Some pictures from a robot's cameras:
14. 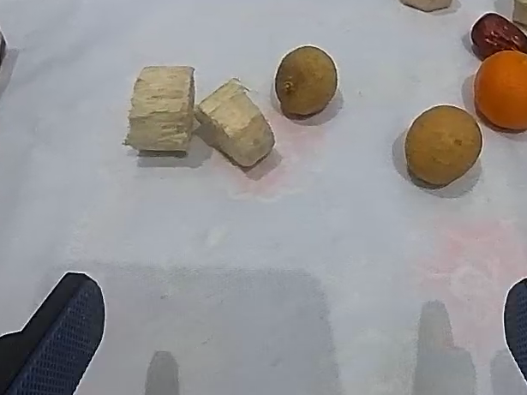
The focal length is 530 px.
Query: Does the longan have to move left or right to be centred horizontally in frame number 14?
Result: Left.
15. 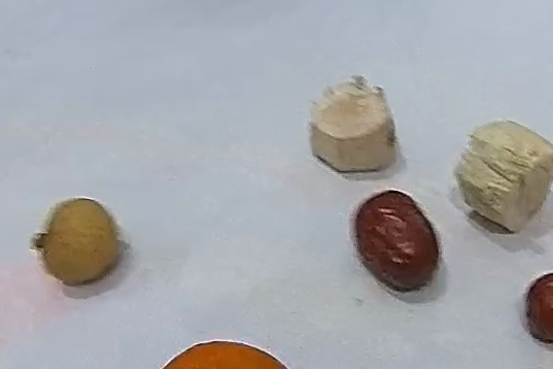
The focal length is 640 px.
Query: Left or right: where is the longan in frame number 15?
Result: Left.
